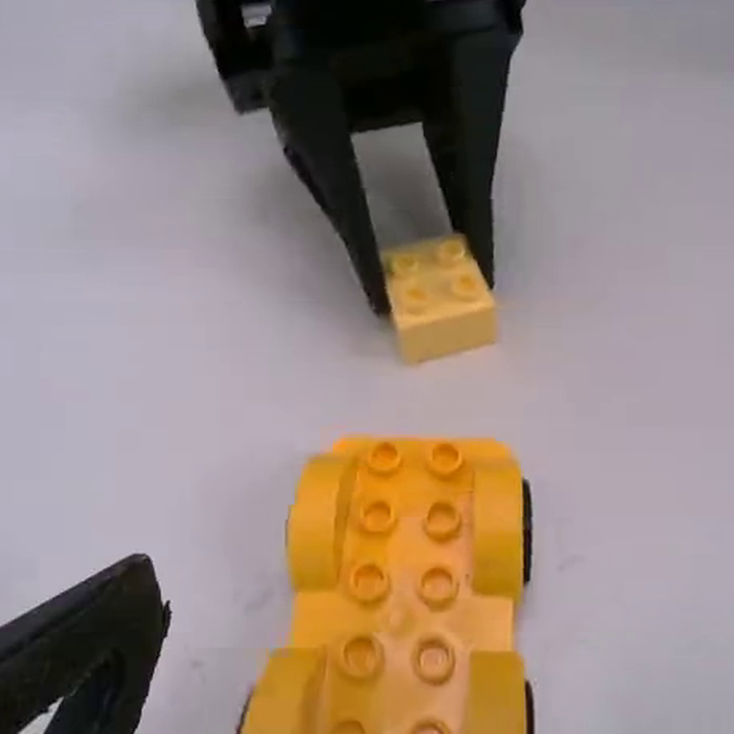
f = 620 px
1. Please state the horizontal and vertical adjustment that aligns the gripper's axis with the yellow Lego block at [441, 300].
0.007m left and 0.001m up.
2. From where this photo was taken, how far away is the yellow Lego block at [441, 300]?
0.201m.
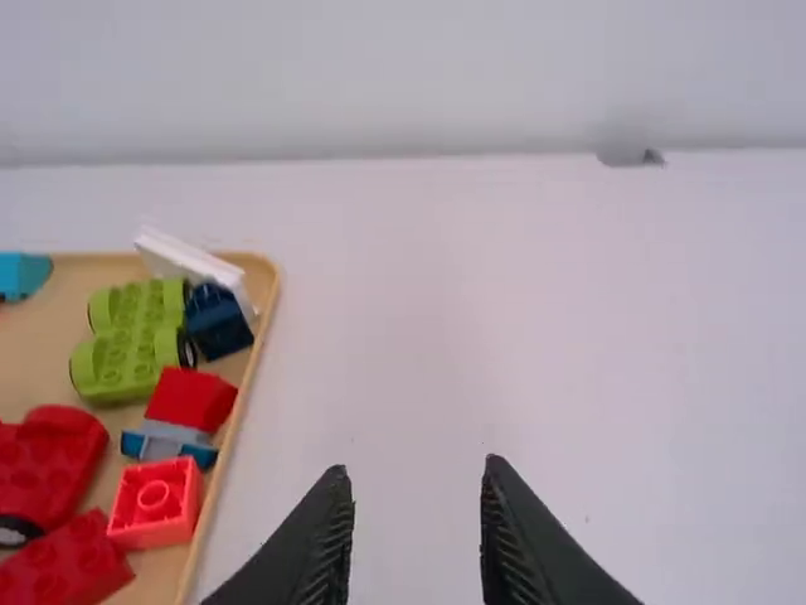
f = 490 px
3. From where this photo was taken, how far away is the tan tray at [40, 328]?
0.329m.
